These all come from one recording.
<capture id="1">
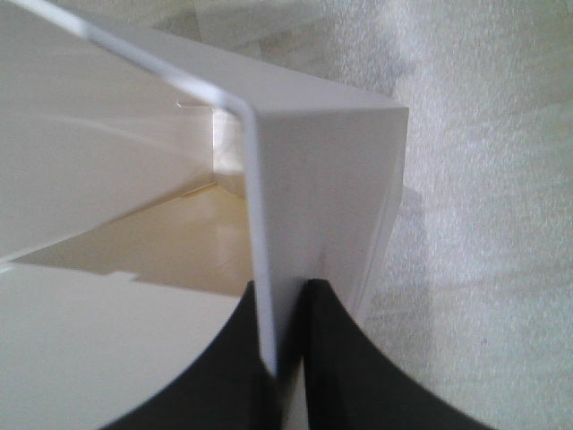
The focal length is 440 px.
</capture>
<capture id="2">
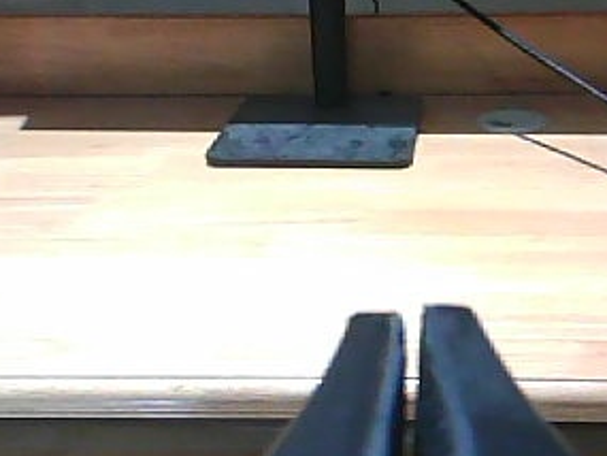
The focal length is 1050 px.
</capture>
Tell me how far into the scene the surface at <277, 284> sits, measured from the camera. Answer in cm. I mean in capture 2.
It's about 69.0 centimeters away.
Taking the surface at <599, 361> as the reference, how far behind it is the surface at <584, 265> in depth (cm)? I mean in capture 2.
Around 10.4 centimeters, I think.
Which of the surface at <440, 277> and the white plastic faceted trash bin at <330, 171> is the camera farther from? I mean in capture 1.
It would be the surface at <440, 277>.
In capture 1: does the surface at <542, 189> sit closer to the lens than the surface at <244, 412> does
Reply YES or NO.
NO
